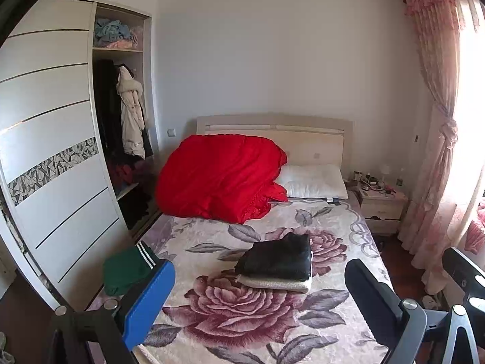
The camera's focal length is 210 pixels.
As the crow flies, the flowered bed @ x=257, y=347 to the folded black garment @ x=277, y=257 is 31.3 cm.
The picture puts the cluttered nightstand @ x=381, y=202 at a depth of 123.3 cm.
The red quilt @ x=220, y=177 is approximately 71.1 cm in width.
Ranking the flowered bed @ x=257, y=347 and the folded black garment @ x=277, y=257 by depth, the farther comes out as the folded black garment.
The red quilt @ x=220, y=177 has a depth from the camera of 107.7 cm.
